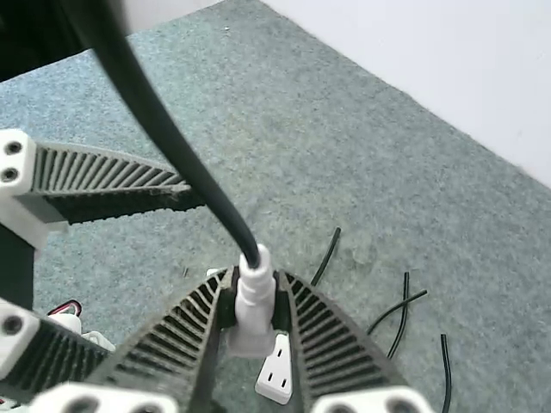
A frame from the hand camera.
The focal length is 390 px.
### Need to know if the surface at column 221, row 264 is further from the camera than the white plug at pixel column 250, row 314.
yes

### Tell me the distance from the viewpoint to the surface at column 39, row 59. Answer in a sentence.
The estimated depth of the surface at column 39, row 59 from the camera is 1333 millimetres.

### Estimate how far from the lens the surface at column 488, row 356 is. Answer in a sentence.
From the lens, the surface at column 488, row 356 is about 354 millimetres away.

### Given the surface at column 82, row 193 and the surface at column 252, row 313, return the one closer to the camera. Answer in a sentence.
Between the surface at column 82, row 193 and the surface at column 252, row 313, the lens is nearest to the surface at column 252, row 313.

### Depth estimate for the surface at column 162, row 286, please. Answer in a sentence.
The distance between the camera and the surface at column 162, row 286 comes out to 383 millimetres.

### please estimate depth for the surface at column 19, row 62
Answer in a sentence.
Relative to the camera, the surface at column 19, row 62 sits at a depth of 1314 millimetres.

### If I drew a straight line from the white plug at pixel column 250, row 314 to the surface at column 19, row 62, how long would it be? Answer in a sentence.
The white plug at pixel column 250, row 314 and the surface at column 19, row 62 are 1582 millimetres apart.

